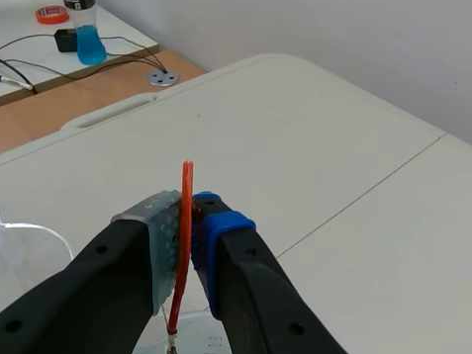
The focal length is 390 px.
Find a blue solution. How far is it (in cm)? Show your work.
Position in the image: (91, 51)
Edges: (90, 25), (92, 64)
Size in the image = sqrt((92 - 90)**2 + (64 - 25)**2) = 39 px
Actual size ~ 8.8 cm
Distance from the camera = focal length * actual size / size in the image = 390 * 8.8 / 39 = 88.0 cm
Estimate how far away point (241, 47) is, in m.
0.820
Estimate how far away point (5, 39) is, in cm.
103.8
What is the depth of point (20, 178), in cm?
37.8
